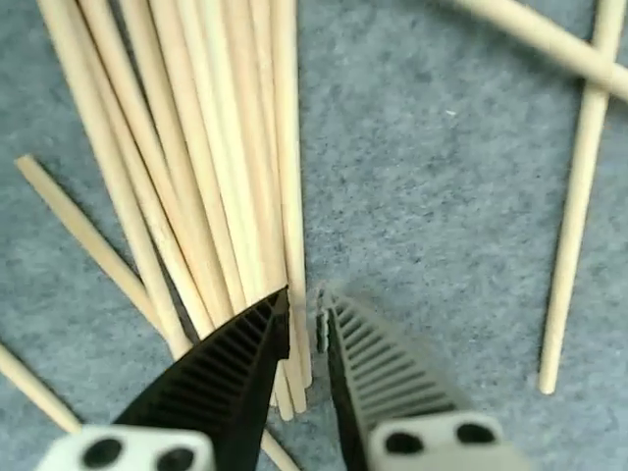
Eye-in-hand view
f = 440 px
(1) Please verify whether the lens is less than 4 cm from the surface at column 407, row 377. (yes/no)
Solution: no
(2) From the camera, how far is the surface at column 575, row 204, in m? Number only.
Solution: 0.126
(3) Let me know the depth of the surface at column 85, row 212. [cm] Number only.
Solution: 12.4
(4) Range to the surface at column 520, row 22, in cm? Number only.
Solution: 10.4
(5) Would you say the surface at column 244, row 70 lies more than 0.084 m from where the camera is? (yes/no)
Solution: yes
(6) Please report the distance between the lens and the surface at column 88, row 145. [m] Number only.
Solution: 0.115
